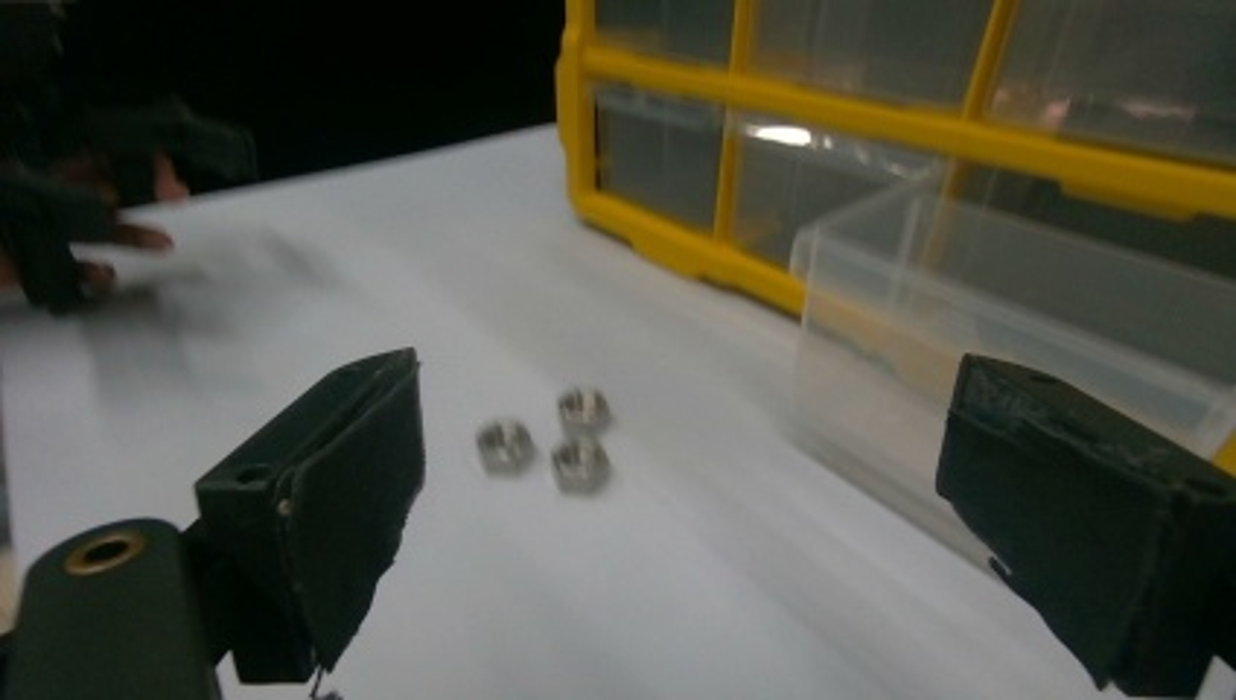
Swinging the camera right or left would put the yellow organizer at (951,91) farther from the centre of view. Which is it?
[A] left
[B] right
[A] left
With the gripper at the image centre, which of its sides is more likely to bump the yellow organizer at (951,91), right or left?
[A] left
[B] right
[B] right
